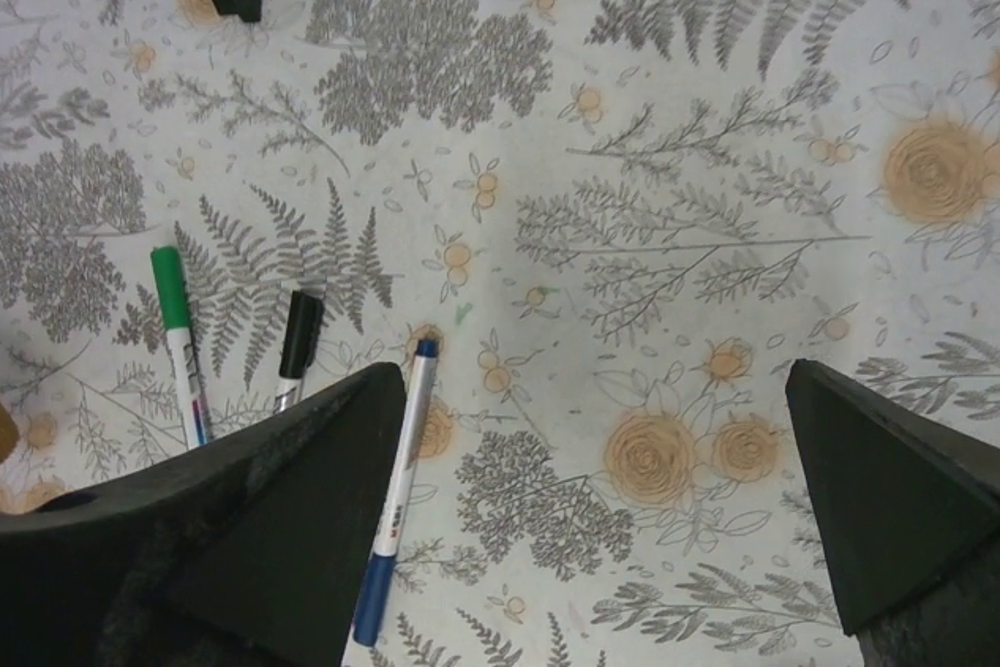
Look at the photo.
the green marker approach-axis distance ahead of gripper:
147 mm
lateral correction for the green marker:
left
